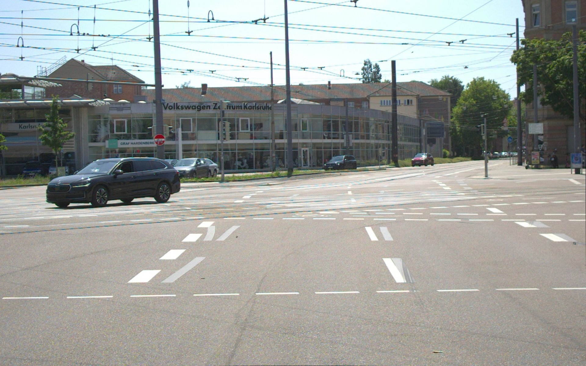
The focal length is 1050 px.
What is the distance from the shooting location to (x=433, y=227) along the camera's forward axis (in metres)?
22.0

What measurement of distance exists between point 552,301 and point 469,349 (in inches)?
121

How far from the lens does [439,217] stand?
2455cm

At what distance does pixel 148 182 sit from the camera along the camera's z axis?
108 ft

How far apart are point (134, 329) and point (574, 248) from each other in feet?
33.4

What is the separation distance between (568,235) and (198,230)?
7.25 meters

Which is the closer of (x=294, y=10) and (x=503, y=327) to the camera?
(x=503, y=327)

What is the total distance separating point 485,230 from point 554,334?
38.7 feet

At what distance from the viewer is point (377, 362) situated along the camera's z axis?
25.7 feet

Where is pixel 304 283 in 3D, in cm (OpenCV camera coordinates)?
(16, 128, 1295)

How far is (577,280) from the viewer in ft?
44.1

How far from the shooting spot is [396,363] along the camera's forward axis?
785cm

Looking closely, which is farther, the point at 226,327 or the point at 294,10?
the point at 294,10

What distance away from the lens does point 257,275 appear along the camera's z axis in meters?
13.9

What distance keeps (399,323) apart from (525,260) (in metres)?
6.53

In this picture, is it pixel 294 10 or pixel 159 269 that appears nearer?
pixel 159 269

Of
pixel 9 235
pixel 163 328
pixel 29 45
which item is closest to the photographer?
pixel 163 328

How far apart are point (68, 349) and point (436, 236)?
39.9 feet

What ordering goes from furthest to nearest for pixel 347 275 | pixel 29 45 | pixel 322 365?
pixel 29 45
pixel 347 275
pixel 322 365

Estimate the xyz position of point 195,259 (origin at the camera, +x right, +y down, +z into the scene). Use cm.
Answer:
(-146, 121, 1594)

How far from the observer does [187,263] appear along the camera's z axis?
15.5 m

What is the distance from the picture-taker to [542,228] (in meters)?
21.5

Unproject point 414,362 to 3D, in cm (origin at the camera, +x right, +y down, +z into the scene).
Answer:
(93, 138, 790)
